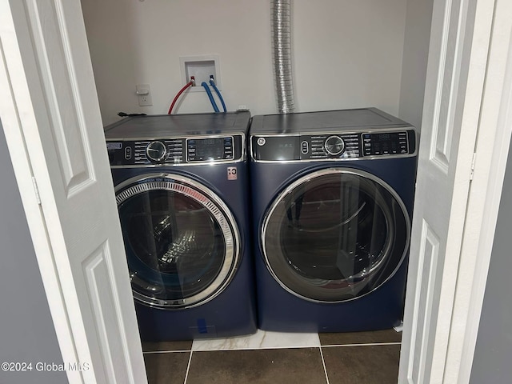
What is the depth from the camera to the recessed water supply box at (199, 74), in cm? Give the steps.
Edge pixels: (181, 73), (220, 73)
Physical span across the line of sight ≈ 20.5 cm
Span in the image = 220 - 181 = 39 px
Focal length ≈ 380 px
Distance from the camera = focal length * physical span / span in the image = 380 * 20.5 / 39 = 199.7 cm
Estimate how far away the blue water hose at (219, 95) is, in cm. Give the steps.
Edge pixels: (210, 77), (226, 111)
Physical span across the line of sight ≈ 19.3 cm
Span in the image = sqrt((226 - 210)^2 + (111 - 77)^2) = 38 px
Distance from the camera = focal length * physical span / span in the image = 380 * 19.3 / 38 = 193.0 cm
